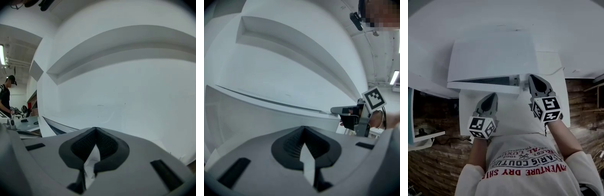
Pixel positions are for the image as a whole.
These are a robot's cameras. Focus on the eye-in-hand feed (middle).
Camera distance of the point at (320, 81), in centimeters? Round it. The camera is 58 cm from the point at (320, 81).
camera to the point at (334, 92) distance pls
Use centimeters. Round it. The camera is 72 cm from the point at (334, 92).
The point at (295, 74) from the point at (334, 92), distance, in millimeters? It's about 570 mm.
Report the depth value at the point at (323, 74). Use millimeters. Somewhere near 595 mm.
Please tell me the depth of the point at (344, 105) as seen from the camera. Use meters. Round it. Roughly 0.91 m.
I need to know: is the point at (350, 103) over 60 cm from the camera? yes
